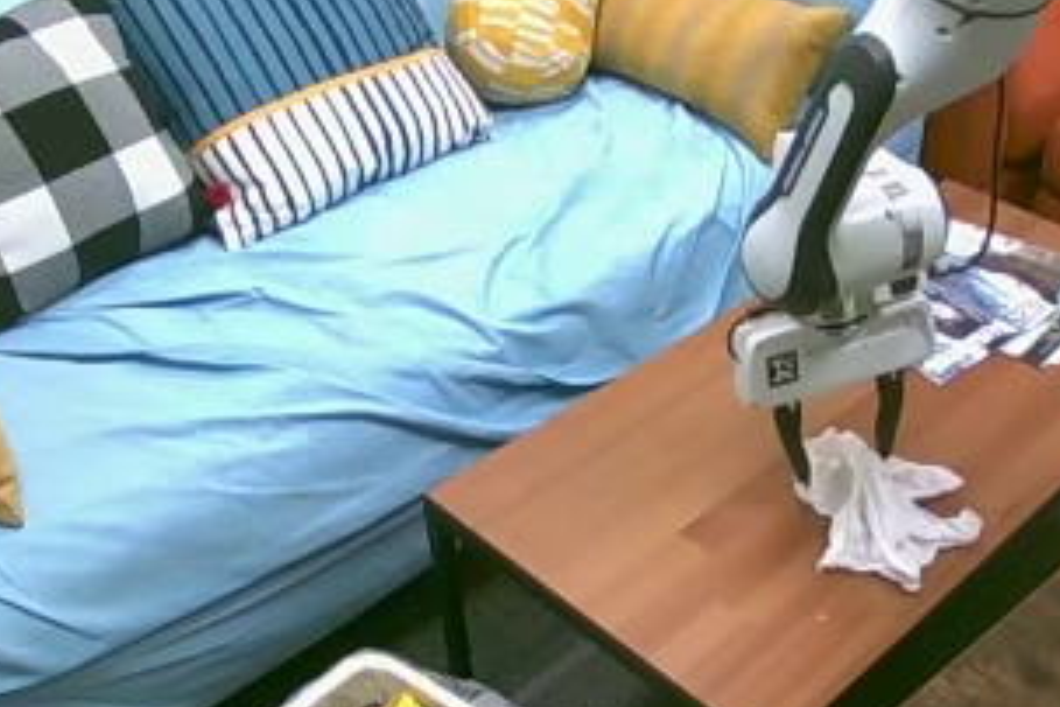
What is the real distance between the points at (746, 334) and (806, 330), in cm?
5.5
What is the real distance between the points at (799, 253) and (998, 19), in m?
0.237
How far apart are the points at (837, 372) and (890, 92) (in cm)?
36.7
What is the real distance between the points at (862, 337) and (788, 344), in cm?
7.7
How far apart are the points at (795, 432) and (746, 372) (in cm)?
8.8
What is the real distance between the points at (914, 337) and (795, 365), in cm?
12.4
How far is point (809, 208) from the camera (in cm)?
106.0
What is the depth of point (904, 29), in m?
0.975
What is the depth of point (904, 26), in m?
0.974
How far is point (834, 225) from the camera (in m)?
1.064
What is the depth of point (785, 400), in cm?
127.5
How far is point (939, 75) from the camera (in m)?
0.977
